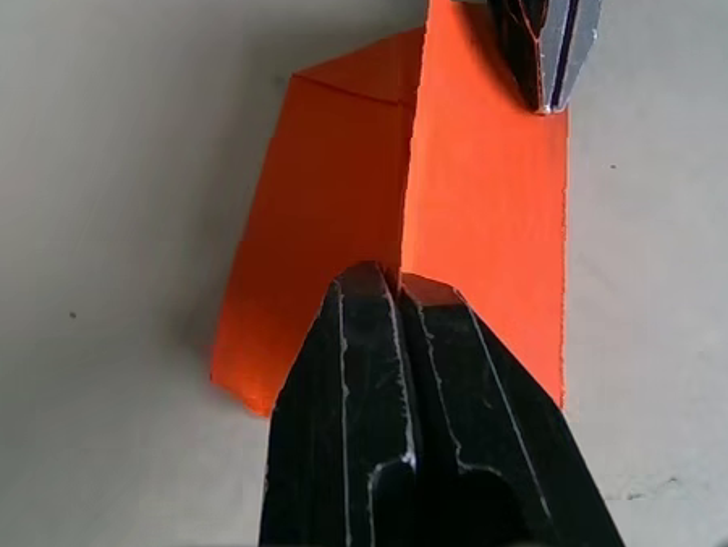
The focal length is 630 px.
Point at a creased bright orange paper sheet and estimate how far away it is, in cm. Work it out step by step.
Pixel: (466, 191)
Edges: (255, 196), (563, 202)
Apparent size = sqrt((563 - 255)^2 + (202 - 196)^2) = 308 px
True size ≈ 7.7 cm
Distance = focal length * true size / apparent size = 630 * 7.7 / 308 = 15.8 cm
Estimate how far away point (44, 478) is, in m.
0.116
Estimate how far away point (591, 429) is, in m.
0.139
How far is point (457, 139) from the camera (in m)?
0.152
